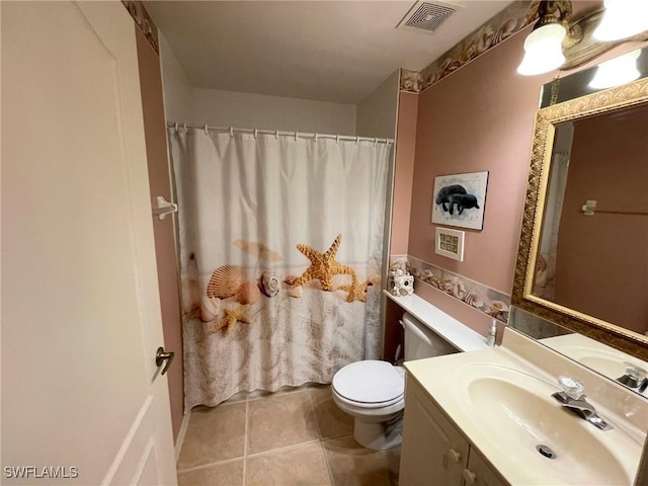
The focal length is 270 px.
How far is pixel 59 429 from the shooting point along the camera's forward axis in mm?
486

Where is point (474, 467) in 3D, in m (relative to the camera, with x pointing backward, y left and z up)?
(-0.76, -0.42, -0.63)

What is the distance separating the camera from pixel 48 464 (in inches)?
18.0

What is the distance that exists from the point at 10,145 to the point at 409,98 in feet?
6.44

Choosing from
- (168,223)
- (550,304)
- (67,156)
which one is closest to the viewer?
(67,156)

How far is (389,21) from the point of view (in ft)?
4.27

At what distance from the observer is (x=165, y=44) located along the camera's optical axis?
4.89 feet

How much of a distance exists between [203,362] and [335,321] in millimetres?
931

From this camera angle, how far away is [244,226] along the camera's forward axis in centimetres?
171

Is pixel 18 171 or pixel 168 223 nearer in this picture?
pixel 18 171

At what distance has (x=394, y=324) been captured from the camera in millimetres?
2078

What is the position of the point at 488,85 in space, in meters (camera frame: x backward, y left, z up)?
(-1.33, -0.81, 0.77)

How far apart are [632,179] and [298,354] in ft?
6.24

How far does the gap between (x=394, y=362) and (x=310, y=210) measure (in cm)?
135

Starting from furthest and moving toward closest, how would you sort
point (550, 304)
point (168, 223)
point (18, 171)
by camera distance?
point (168, 223)
point (550, 304)
point (18, 171)

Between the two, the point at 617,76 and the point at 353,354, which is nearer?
the point at 617,76

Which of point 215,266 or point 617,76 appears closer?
point 617,76

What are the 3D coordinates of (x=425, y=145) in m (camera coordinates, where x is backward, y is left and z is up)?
(-1.78, -0.67, 0.65)

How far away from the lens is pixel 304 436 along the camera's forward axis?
66.0 inches

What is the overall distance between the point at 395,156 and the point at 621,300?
135 cm

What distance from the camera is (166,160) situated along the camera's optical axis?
148cm

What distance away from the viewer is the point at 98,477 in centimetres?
58

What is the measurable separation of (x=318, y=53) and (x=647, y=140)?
152cm
